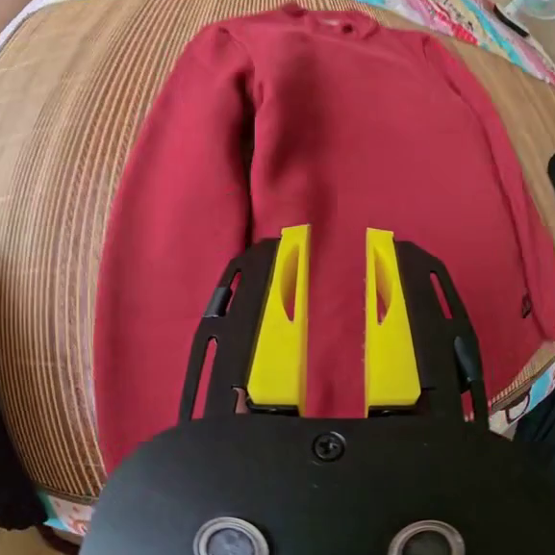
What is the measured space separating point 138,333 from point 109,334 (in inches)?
1.42

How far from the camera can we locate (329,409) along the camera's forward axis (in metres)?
0.275

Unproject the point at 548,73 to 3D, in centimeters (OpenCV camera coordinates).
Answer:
(129.8, -98.9, 60.2)

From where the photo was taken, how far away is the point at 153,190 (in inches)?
12.47

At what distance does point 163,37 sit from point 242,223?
0.435 metres

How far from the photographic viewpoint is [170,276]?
299 millimetres

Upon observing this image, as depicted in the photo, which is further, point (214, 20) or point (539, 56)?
point (539, 56)

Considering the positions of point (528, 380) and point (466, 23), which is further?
point (466, 23)

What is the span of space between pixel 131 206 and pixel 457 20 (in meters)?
1.239

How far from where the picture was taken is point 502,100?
47.2 cm

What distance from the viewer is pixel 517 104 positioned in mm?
481

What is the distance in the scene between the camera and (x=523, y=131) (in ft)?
1.498

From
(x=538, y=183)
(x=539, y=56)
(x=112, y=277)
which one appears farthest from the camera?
(x=539, y=56)

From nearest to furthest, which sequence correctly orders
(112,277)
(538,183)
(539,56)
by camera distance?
(112,277) → (538,183) → (539,56)

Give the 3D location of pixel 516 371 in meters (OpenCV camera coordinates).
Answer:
(0.350, 0.165, 0.297)

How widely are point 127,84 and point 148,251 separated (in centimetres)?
29.9

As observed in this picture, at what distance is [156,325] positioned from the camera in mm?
291

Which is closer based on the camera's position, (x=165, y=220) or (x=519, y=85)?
(x=165, y=220)

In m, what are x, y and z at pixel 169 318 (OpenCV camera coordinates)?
(-0.119, 0.047, 0.292)

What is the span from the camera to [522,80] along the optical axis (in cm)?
53.0

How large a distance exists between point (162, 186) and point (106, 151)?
119 mm

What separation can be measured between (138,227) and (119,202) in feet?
0.151

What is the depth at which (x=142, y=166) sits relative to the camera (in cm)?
32.1
